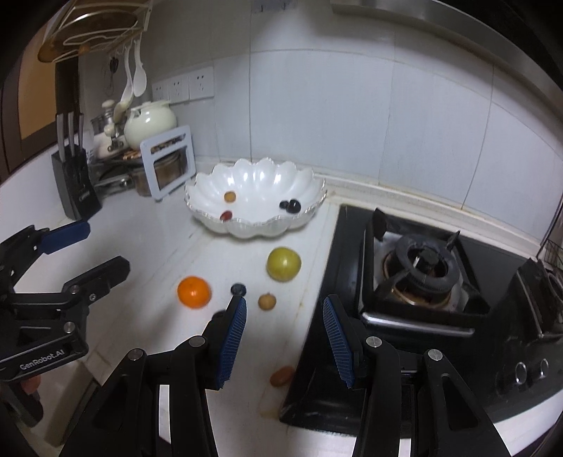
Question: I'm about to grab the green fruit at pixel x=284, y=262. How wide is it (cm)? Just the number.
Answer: 4.6

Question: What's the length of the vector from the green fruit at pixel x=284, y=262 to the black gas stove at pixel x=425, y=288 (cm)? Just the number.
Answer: 20.0

